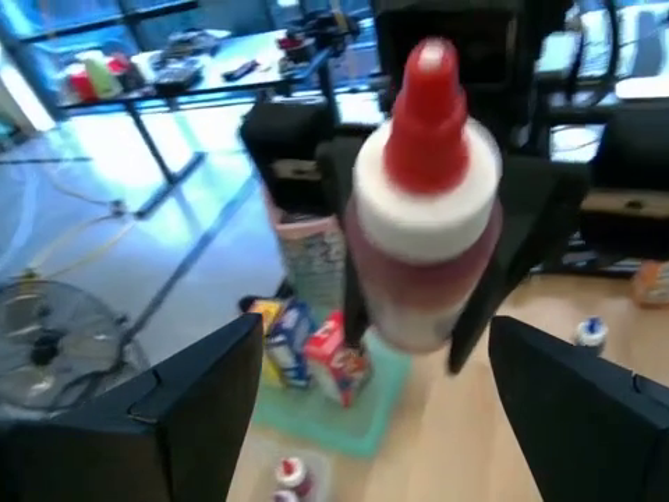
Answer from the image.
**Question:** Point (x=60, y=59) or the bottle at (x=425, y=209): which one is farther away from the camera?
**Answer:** point (x=60, y=59)

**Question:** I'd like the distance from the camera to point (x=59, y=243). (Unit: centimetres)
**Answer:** 290.6 centimetres

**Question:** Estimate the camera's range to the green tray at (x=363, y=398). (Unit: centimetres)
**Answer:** 64.5 centimetres

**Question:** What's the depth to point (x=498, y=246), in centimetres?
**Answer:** 16.0 centimetres

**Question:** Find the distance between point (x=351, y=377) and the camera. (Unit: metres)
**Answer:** 0.625 metres

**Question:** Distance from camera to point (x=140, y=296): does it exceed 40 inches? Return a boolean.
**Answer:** true

